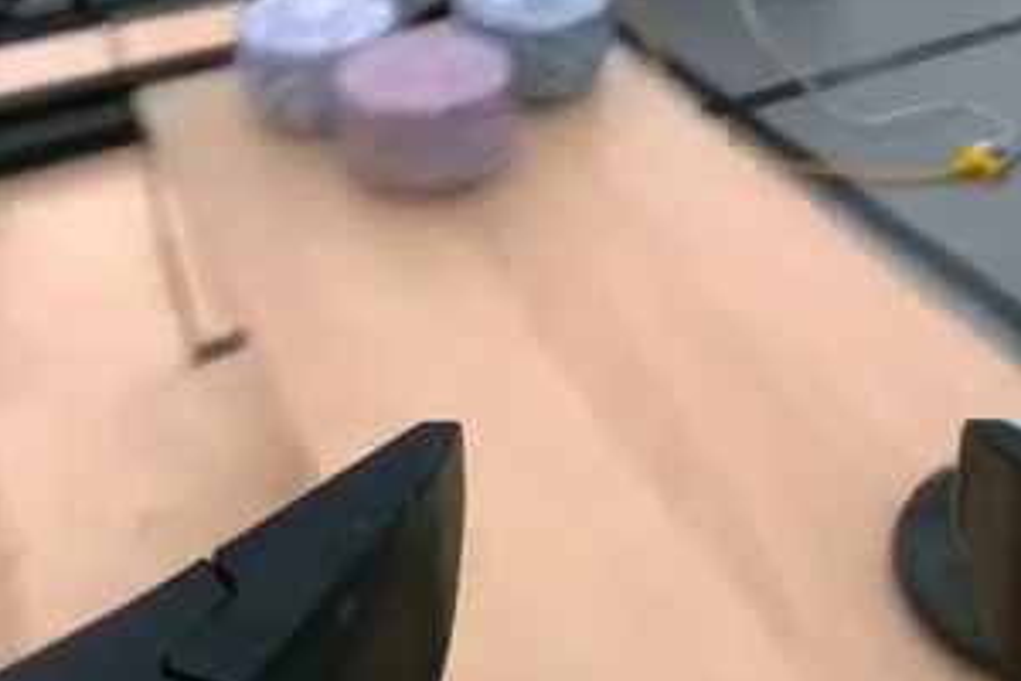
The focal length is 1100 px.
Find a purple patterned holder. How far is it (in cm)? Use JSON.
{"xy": [423, 83], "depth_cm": 37.7}
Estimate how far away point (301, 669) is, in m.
0.065
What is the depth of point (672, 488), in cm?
28.5
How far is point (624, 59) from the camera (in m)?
0.477
